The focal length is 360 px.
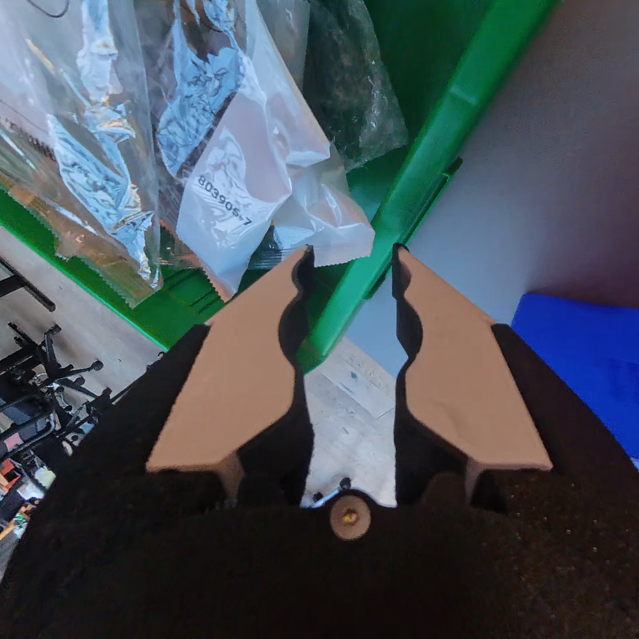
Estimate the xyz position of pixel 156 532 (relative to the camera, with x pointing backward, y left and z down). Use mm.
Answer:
(-60, 23, 31)

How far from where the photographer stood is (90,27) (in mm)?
110

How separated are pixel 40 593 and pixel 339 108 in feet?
0.577

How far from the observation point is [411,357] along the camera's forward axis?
10.2 centimetres

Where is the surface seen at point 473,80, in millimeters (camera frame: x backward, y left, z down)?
(-103, -49, -76)

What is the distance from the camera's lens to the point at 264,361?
8.7cm

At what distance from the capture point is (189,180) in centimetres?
14.9

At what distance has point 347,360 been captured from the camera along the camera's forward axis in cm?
140.5

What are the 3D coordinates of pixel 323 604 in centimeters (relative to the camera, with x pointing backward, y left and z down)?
(-4.8, -0.1, 3.4)

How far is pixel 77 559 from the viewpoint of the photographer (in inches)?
2.31

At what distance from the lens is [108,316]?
2300mm

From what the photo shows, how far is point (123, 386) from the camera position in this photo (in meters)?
2.909

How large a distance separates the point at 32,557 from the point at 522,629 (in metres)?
0.066

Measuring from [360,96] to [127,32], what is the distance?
0.086 meters

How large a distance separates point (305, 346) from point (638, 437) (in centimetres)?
16.1

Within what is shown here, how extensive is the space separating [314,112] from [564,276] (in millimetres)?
150

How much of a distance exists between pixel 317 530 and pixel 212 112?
0.137 m

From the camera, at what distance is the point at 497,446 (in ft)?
0.213
